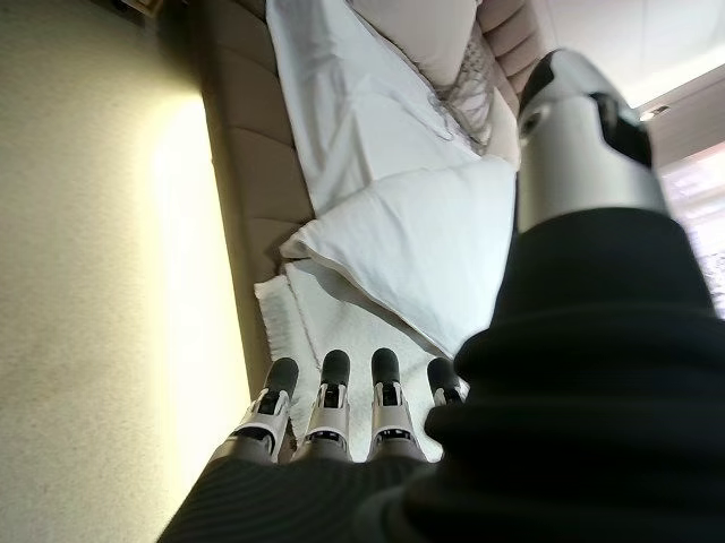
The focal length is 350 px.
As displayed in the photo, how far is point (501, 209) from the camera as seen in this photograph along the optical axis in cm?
85.5

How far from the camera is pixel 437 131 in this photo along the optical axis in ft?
3.83

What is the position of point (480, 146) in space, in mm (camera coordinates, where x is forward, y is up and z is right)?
(1628, 603, 537)

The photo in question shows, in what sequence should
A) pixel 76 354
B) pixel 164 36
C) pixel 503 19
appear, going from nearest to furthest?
pixel 76 354 < pixel 164 36 < pixel 503 19

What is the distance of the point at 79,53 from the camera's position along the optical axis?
0.73 metres

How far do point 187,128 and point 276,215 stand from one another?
1.231 feet

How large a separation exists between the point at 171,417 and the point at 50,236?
0.38 m

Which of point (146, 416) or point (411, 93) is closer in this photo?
point (146, 416)

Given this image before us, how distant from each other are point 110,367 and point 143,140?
488 mm

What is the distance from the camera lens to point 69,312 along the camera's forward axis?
593mm

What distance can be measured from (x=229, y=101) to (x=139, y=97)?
239mm

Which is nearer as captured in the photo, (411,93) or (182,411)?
(182,411)

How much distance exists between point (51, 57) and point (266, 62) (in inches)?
16.90

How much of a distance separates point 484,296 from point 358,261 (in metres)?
0.25

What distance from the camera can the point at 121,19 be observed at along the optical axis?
0.82 meters

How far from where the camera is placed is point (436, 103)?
4.248ft

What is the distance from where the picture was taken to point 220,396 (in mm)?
715

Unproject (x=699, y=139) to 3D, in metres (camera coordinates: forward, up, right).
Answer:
(2.571, 1.002, 2.435)

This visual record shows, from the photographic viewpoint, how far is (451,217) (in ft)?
2.25

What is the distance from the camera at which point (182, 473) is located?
25.09 inches

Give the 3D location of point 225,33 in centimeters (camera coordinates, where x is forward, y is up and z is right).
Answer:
(79.2, 54.9, -31.1)

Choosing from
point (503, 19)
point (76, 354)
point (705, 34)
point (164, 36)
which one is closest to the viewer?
point (76, 354)

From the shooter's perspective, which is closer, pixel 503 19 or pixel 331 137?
pixel 331 137
